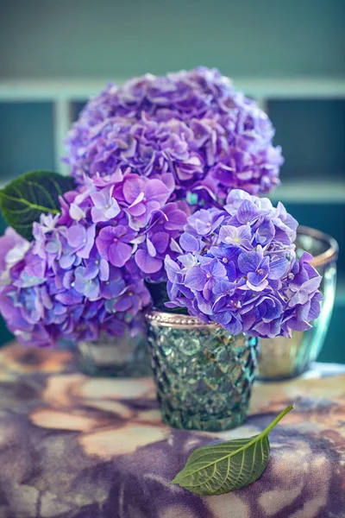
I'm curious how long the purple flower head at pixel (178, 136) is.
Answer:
170 mm.
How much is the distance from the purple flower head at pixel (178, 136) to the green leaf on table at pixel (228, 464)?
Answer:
256 mm.
